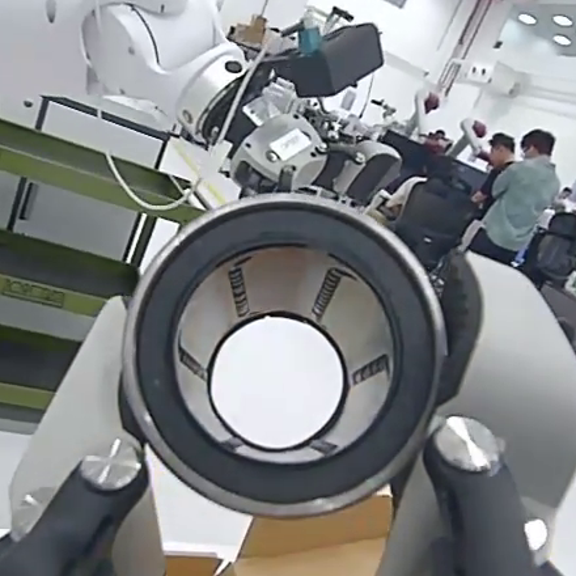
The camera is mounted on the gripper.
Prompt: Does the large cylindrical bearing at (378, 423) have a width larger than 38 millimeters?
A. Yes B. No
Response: A

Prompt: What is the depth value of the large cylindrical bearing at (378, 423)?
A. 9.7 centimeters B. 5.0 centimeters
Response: A

